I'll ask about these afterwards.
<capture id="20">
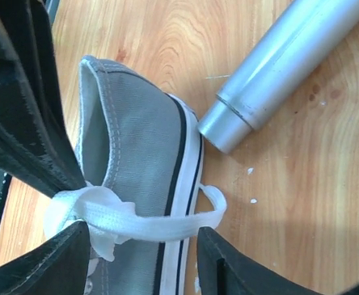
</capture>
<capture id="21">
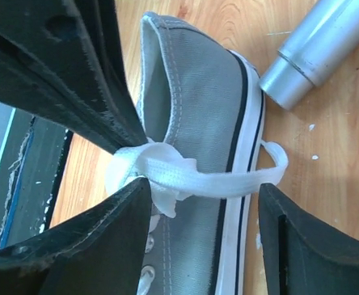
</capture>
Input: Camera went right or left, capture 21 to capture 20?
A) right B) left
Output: A
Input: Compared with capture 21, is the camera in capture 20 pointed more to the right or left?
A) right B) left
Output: A
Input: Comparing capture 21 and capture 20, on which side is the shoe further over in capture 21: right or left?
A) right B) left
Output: A
